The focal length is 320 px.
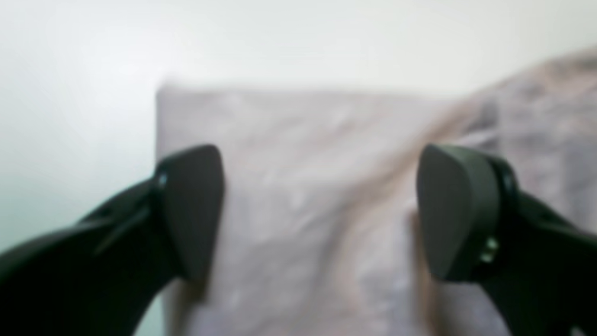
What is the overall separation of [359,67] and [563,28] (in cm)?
22.1

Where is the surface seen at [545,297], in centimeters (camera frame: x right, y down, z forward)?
(5.1, 2.7, 6.1)

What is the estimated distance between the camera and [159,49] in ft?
0.557

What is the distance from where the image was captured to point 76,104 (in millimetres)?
153

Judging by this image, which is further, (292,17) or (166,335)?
(292,17)

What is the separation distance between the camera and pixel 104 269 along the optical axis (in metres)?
0.066

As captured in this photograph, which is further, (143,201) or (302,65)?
(302,65)

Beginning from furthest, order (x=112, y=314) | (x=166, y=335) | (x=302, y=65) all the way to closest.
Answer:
1. (x=302, y=65)
2. (x=166, y=335)
3. (x=112, y=314)

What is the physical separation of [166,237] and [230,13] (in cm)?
14.7

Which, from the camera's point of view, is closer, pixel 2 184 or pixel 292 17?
pixel 2 184

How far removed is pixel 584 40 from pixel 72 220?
16.03 inches

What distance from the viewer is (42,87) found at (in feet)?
0.497

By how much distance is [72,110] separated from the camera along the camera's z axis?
0.152 m

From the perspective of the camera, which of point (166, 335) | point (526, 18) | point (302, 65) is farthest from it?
point (526, 18)

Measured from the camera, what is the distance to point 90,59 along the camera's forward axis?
0.160 metres

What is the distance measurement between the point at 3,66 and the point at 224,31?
0.322ft

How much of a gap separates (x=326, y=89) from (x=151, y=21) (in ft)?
0.314

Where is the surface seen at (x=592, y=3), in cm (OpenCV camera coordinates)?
(28.6, -16.1, 29.6)

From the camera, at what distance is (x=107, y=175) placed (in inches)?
5.79

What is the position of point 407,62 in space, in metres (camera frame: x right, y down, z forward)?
(0.071, -0.068, 0.208)

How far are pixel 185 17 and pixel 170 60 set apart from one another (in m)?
0.027

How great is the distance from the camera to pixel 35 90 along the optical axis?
151 millimetres

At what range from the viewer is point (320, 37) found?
19.6cm
